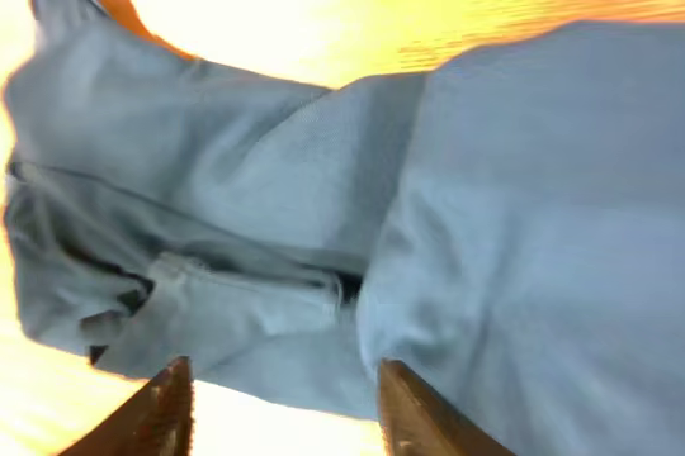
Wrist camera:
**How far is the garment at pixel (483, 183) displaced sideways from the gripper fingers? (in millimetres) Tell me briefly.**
Laterally, the garment at pixel (483, 183) lies away from the gripper tips by 72 mm right.

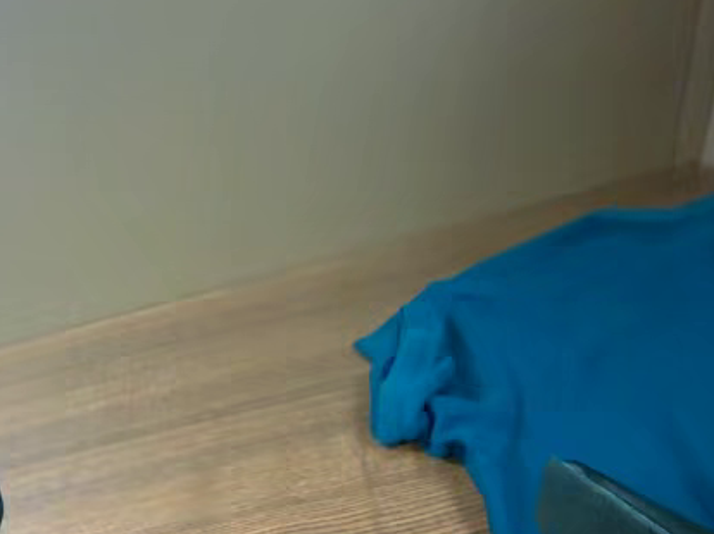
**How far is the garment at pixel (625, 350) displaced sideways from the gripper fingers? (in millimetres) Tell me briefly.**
Laterally, the garment at pixel (625, 350) lies away from the gripper tips by 234 mm right.

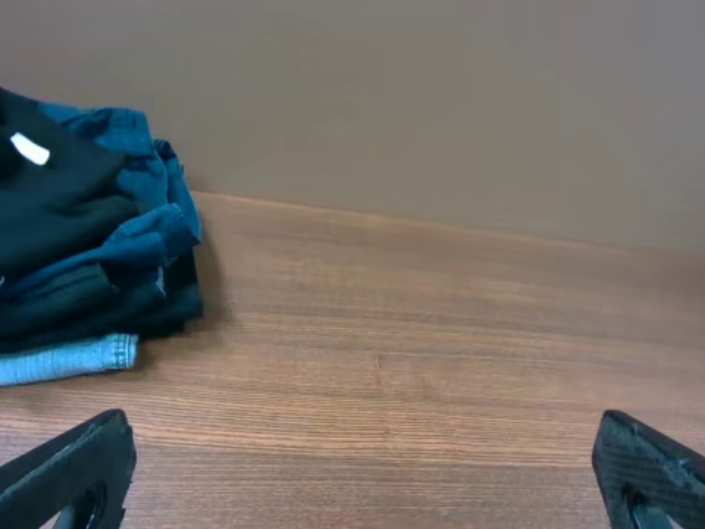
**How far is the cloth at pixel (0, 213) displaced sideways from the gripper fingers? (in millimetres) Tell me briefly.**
Laterally, the cloth at pixel (0, 213) lies away from the gripper tips by 227 mm left.

